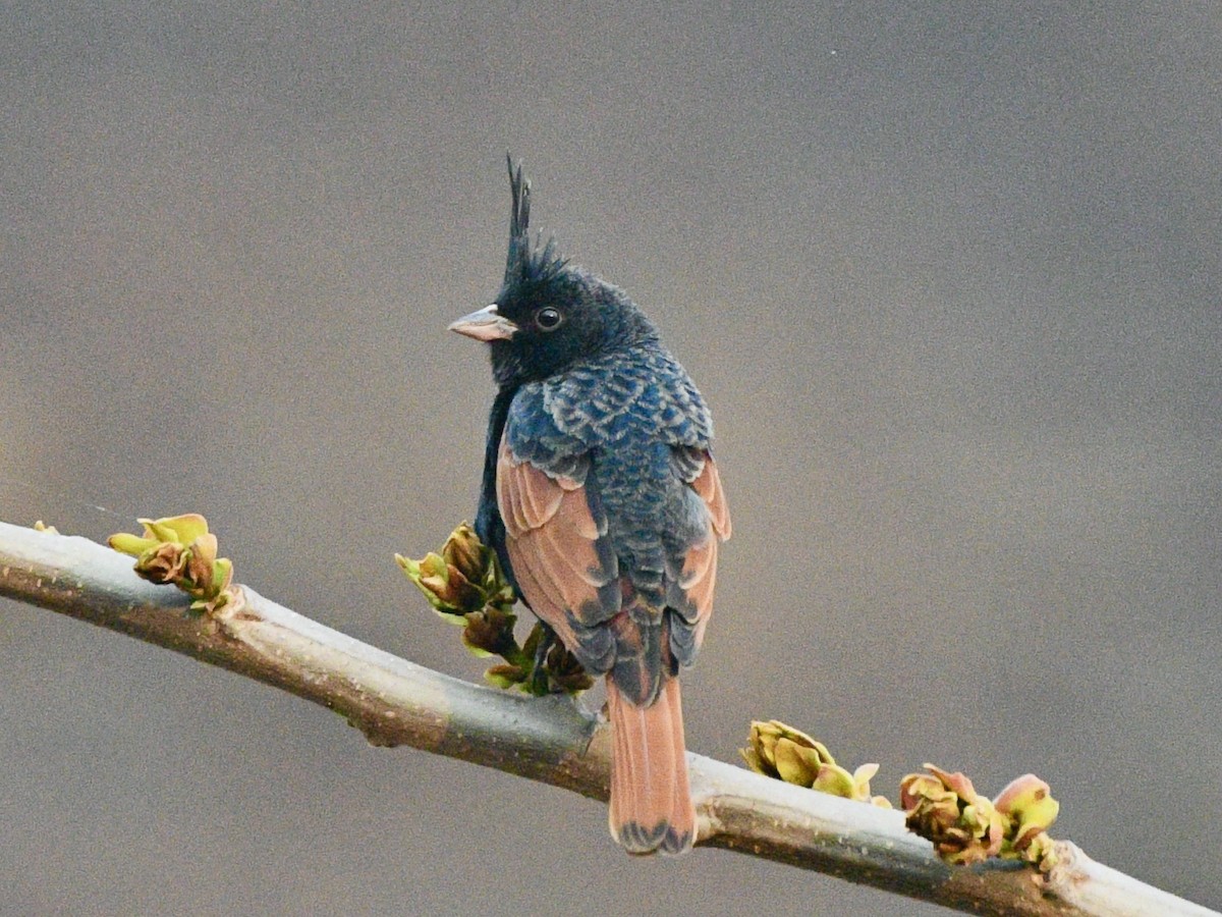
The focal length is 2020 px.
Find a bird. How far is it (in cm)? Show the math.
Position in the image: (601, 506)
Opposite edges: (518, 164), (674, 849)
Span in the image = sqrt((674 - 518)^2 + (849 - 164)^2) = 703 px
Actual span ≈ 17.3 cm
Depth = focal length * actual span / span in the image = 2020 * 17.3 / 703 = 49.7 cm
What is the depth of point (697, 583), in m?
0.484
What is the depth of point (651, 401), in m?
0.520
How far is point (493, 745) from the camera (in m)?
0.453
